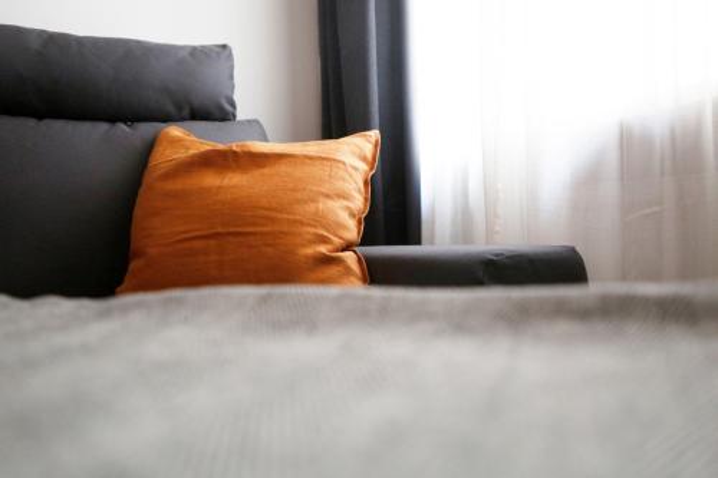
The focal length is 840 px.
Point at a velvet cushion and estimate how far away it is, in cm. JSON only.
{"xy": [250, 211], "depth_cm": 145.4}
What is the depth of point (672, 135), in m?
1.57
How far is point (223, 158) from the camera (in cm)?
154.7
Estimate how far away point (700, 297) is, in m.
0.85
